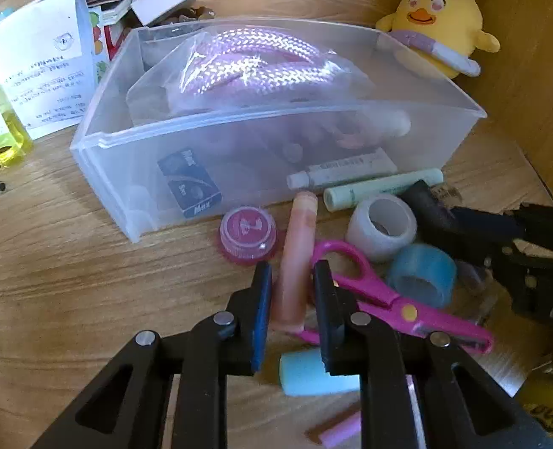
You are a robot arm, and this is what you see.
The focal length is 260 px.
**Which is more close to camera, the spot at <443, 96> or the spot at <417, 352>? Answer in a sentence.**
Of the spot at <443, 96> and the spot at <417, 352>, the lower depth value goes to the spot at <417, 352>.

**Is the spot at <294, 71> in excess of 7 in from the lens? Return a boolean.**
False

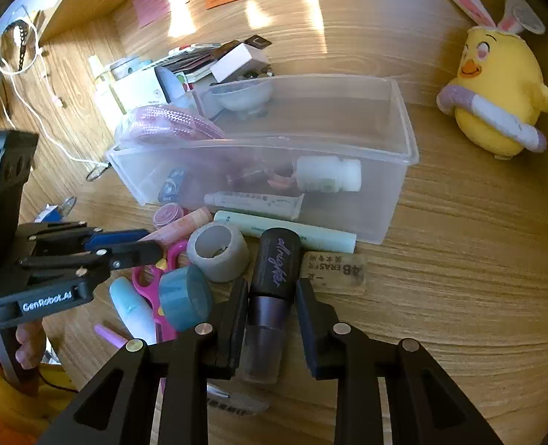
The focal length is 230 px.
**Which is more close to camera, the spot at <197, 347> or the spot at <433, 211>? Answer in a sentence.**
Of the spot at <197, 347> and the spot at <433, 211>, the lower depth value goes to the spot at <197, 347>.

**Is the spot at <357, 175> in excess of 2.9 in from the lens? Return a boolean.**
True

